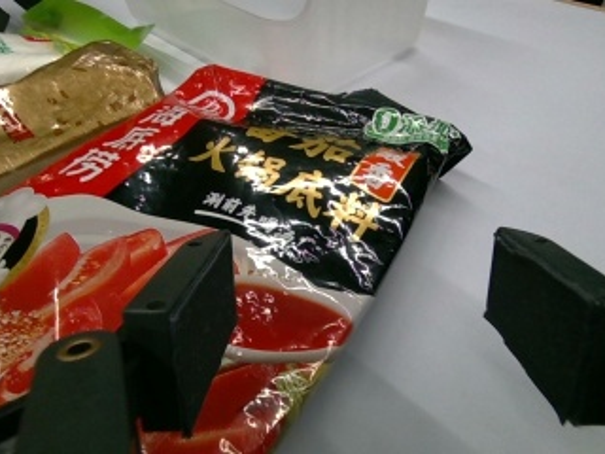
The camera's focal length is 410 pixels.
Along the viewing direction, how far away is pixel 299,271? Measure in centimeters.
I'd estimate 12.7 centimetres.
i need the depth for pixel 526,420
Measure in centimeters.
I'd estimate 12.0 centimetres.
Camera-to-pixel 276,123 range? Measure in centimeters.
It's about 18.2 centimetres away.
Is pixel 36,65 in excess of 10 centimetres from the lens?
Yes
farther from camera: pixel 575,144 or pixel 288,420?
That would be pixel 575,144.
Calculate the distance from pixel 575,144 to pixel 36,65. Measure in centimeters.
Around 31.3 centimetres, point to point.
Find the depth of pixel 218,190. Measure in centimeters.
14.7 centimetres from the camera.
